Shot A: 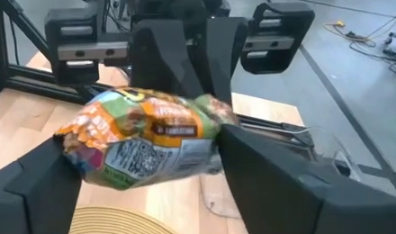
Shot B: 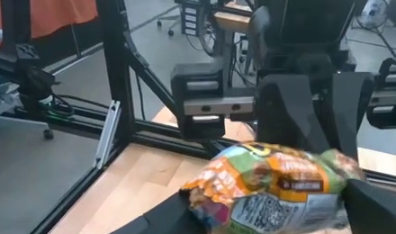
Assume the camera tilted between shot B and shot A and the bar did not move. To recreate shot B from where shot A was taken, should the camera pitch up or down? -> Up
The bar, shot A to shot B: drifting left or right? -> Right
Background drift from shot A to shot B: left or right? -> Right
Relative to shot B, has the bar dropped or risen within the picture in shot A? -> Risen
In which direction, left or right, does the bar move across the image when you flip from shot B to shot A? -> Left
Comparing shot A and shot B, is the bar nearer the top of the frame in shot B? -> No
